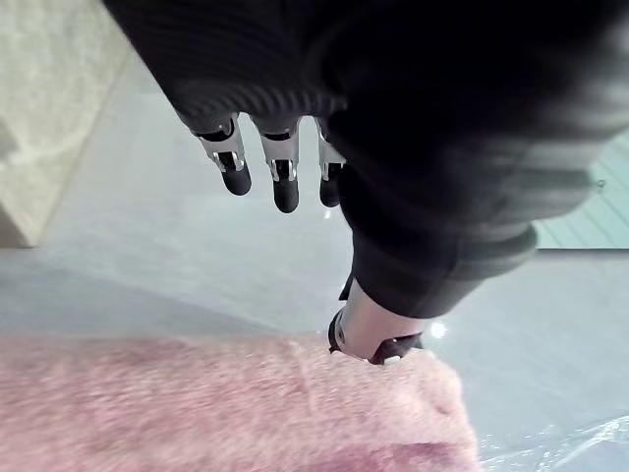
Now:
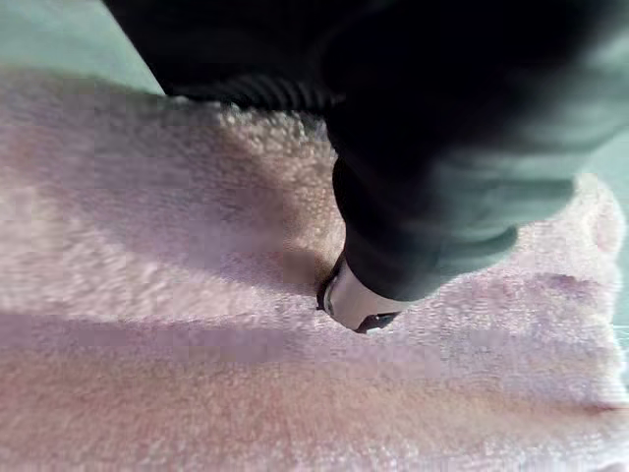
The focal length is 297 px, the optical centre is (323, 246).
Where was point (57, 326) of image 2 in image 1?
out of view
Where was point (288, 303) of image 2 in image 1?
out of view
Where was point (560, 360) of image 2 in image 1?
out of view
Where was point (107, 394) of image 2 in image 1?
out of view
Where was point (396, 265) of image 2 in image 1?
on the gripper
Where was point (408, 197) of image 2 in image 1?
on the gripper
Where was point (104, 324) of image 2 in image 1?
out of view
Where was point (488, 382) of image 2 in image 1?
out of view
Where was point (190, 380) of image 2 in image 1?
out of view
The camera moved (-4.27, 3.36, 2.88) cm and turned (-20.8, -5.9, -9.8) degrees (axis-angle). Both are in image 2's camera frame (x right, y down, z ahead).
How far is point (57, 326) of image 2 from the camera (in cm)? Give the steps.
Match in image 1: out of view, so can't triangulate
Depth ≈ 11.1 cm
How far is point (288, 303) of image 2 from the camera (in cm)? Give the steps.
Match in image 1: out of view, so can't triangulate
Depth ≈ 11.5 cm
